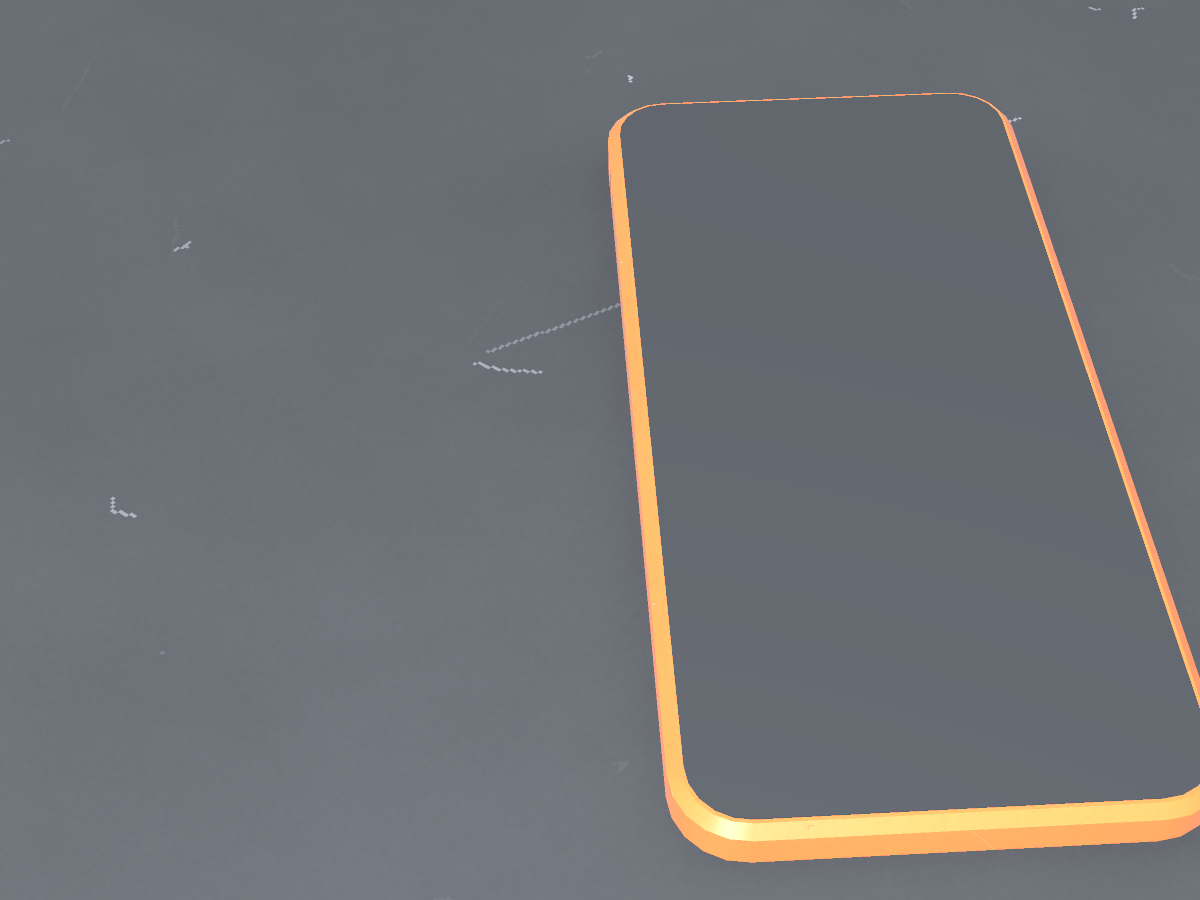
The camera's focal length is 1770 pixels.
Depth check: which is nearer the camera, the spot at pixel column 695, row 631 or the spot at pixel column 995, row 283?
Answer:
The spot at pixel column 695, row 631.
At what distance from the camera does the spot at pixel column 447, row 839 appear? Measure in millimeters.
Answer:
Approx. 215 mm.
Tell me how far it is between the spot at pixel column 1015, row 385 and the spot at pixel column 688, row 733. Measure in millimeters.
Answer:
Approx. 76 mm.
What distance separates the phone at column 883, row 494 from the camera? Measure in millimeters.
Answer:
Approx. 240 mm.
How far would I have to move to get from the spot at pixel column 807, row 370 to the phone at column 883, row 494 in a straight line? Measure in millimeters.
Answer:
Approx. 25 mm.
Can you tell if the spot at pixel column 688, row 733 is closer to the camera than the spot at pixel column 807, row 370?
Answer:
Yes.
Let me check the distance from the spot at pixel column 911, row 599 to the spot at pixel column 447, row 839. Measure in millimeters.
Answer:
Approx. 67 mm.
